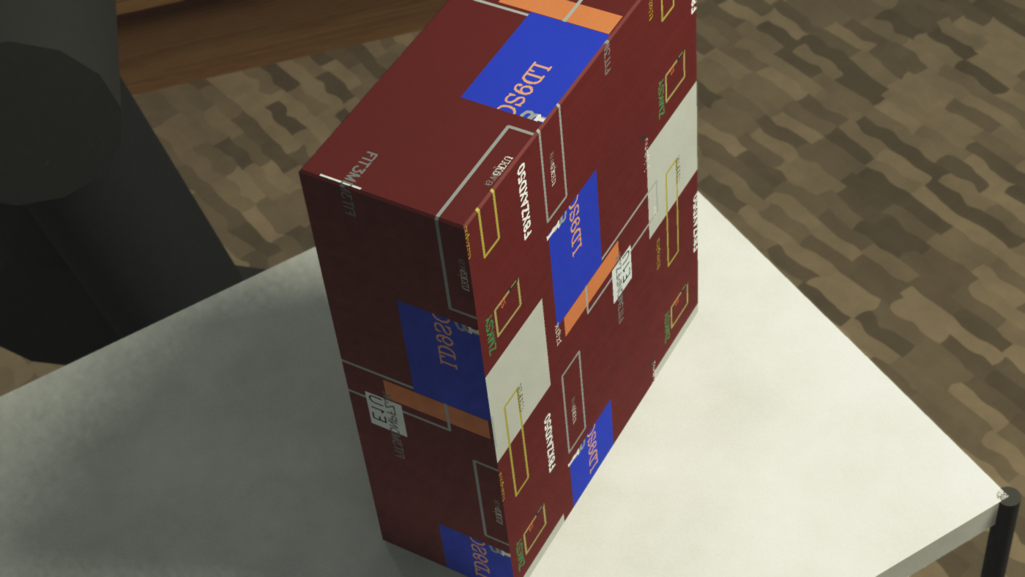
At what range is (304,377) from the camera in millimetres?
766

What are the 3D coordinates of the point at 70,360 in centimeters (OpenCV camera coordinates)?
(-27.7, 4.5, 114.5)

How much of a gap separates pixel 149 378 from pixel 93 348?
0.384 m

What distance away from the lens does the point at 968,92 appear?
2.318 m

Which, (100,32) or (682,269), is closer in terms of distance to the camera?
(682,269)

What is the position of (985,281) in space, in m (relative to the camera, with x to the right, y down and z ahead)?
(0.544, -0.008, 2.100)

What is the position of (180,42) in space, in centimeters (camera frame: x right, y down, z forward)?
(-45.3, -33.6, 248.7)

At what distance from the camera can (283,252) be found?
222.2cm

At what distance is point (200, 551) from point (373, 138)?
221 millimetres

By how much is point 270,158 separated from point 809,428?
66.24 inches

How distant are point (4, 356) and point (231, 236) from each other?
30.9 centimetres

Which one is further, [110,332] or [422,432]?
[110,332]

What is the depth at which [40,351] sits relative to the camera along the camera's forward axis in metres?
1.134

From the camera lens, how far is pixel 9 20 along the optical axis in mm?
864

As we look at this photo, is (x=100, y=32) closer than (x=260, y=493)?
No

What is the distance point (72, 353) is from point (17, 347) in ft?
0.109

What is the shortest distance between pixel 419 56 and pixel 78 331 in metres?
0.594

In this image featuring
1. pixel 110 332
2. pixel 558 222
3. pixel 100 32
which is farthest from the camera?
pixel 110 332

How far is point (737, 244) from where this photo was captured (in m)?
0.798

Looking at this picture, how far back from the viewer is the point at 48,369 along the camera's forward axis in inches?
83.61

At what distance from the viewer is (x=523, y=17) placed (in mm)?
602

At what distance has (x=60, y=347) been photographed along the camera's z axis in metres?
1.134

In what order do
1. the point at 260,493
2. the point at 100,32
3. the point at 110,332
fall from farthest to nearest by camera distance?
the point at 110,332 → the point at 100,32 → the point at 260,493
